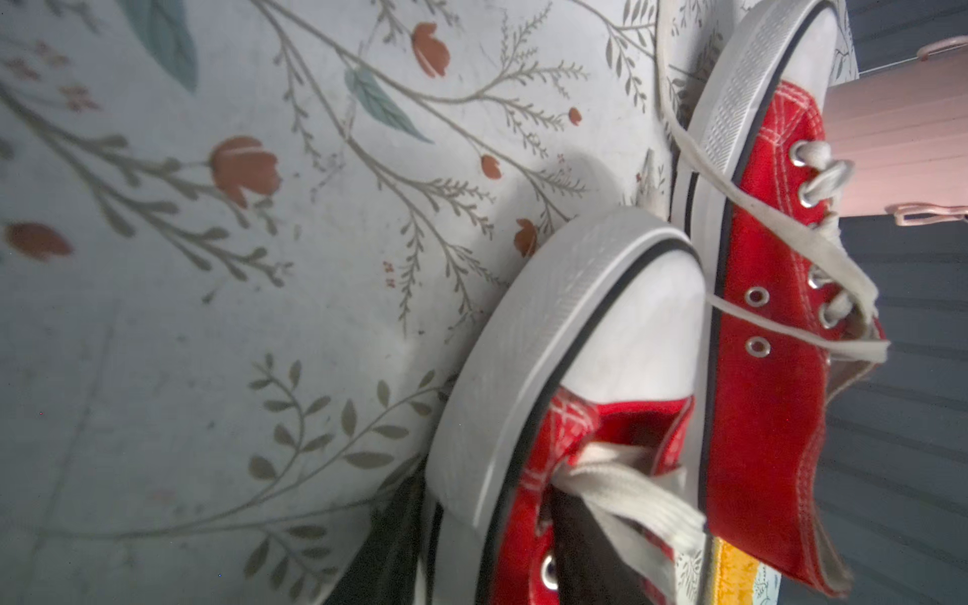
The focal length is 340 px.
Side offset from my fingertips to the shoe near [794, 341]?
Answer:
5 inches right
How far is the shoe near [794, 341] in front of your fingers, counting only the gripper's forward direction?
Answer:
~2 inches
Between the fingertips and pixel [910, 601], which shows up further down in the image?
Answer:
pixel [910, 601]
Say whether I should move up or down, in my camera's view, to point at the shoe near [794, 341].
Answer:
up
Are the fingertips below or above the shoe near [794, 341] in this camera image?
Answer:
below
